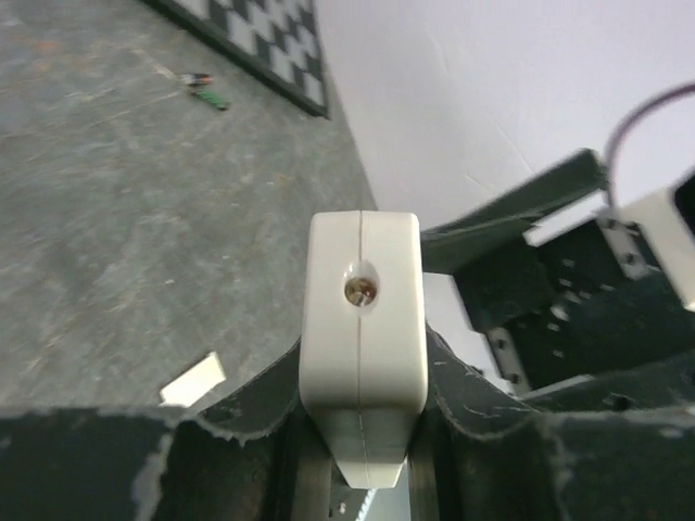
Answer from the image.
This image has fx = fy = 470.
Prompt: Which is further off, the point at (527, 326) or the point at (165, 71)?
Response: the point at (165, 71)

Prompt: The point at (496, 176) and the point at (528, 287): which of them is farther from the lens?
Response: the point at (496, 176)

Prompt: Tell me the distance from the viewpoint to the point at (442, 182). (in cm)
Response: 77.9 cm

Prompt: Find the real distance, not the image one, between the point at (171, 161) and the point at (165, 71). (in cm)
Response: 8.6 cm

